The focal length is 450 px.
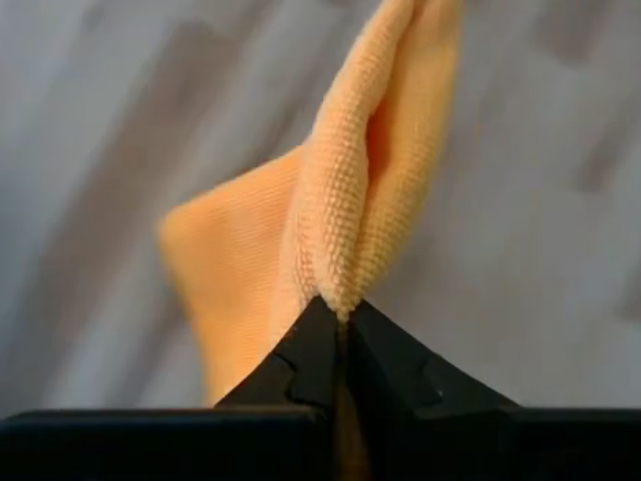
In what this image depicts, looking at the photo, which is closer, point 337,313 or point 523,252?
point 337,313

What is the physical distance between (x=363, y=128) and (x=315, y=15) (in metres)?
0.17

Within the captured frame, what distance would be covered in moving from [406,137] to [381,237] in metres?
0.03

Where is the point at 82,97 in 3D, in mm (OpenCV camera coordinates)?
(-128, -77, 233)

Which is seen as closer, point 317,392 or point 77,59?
point 317,392

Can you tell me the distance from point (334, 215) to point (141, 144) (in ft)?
0.57

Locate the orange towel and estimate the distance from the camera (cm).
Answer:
(337,272), 10.0 cm

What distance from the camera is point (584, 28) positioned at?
270 mm

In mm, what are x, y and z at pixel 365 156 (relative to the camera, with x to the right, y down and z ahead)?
(11, -20, 109)

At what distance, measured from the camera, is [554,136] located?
265 millimetres

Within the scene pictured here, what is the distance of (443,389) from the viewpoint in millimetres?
63

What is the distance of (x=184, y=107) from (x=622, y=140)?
258 mm

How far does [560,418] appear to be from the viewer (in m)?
0.04

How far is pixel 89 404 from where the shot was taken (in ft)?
0.74

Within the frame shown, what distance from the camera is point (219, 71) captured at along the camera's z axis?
0.796 feet

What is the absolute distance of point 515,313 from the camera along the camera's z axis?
0.844 ft

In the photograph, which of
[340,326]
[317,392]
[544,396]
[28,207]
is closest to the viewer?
[317,392]

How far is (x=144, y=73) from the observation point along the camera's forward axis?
238 mm
